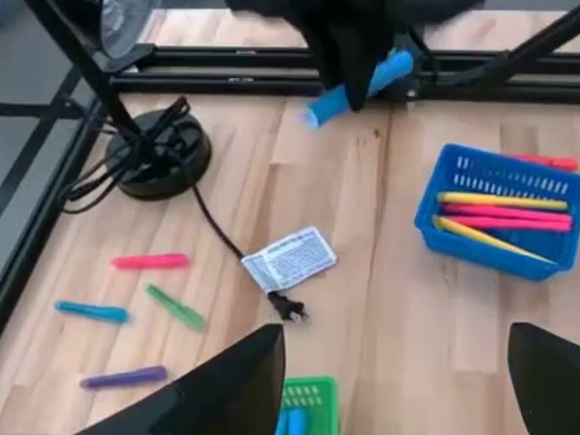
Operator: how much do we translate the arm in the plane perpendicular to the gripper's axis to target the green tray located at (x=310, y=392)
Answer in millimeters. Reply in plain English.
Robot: Lining the jaws up with the green tray located at (x=310, y=392) requires a translation of 53 millimeters to the left and 193 millimeters down.
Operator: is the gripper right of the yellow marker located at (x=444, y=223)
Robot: nope
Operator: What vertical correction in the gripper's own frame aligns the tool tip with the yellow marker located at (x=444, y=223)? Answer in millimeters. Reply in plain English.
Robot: The up/down move of the end effector in its own frame that lines it up with the yellow marker located at (x=444, y=223) is 75 millimeters down.
